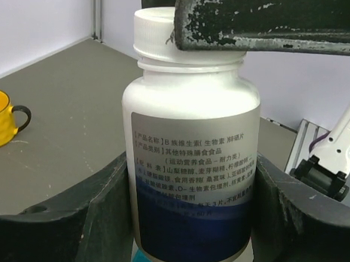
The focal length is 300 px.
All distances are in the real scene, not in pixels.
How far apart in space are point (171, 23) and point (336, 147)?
0.460 m

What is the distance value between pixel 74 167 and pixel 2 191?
0.124 meters

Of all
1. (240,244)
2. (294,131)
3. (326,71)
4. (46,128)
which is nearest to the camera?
(240,244)

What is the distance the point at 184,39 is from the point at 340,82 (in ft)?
2.498

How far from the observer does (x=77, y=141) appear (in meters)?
0.638

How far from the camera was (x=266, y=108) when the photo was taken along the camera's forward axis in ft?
2.759

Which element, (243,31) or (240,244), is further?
(240,244)

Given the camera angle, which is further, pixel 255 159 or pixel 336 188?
pixel 336 188

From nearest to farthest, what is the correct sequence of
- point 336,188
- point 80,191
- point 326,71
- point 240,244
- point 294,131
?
1. point 80,191
2. point 240,244
3. point 336,188
4. point 326,71
5. point 294,131

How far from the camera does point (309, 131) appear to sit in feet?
2.584

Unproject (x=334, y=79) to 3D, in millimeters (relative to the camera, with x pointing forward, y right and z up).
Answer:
(708, 400, 130)

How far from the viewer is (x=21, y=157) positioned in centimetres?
58.3

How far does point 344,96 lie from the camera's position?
0.723 metres

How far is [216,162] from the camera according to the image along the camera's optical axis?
0.092m

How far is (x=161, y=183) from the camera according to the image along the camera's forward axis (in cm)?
9.7

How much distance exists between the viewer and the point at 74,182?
56.4cm

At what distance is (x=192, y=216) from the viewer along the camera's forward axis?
0.325ft

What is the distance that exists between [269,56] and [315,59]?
0.377 feet

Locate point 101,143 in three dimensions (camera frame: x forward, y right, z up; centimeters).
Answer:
(64.3, -15.8, -2.7)

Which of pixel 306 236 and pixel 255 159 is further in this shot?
pixel 255 159

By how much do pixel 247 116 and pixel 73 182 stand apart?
52.6 cm

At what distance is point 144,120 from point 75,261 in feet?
0.139

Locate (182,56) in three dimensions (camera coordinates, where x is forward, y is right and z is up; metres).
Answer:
(0.084, 0.002, 0.021)
